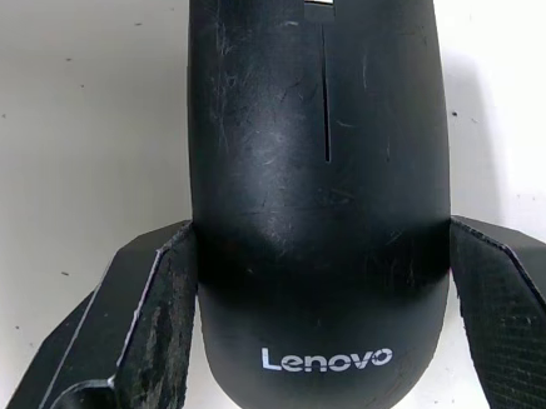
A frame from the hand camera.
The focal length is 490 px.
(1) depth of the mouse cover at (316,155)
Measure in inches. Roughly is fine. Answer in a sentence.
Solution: The mouse cover at (316,155) appears at a camera distance of 3 in.
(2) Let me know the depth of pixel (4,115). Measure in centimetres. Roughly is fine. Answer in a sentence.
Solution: Pixel (4,115) lies at roughly 14 cm from the camera.
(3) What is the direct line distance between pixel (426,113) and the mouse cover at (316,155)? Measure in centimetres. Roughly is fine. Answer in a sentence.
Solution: Measured point to point, pixel (426,113) and the mouse cover at (316,155) are 3 cm apart.
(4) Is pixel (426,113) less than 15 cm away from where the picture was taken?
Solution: Yes
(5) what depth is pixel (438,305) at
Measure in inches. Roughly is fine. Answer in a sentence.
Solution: In this image, the depth of pixel (438,305) is roughly 4 in.
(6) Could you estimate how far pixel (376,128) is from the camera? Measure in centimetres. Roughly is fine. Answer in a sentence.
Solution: The estimated depth of pixel (376,128) from the camera is 9 cm.
